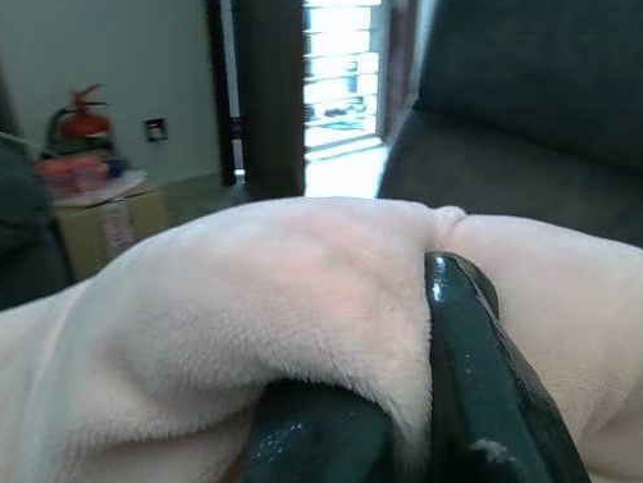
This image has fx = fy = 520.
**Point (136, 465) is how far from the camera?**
About 7.0 centimeters.

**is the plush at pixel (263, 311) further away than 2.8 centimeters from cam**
Yes.

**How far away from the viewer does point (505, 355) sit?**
About 6.1 centimeters.

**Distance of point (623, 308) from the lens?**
About 8.8 centimeters.

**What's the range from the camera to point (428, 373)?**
About 6.1 centimeters.

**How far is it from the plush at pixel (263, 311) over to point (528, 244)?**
About 6.4 centimeters.

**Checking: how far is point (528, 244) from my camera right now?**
About 10.1 centimeters.

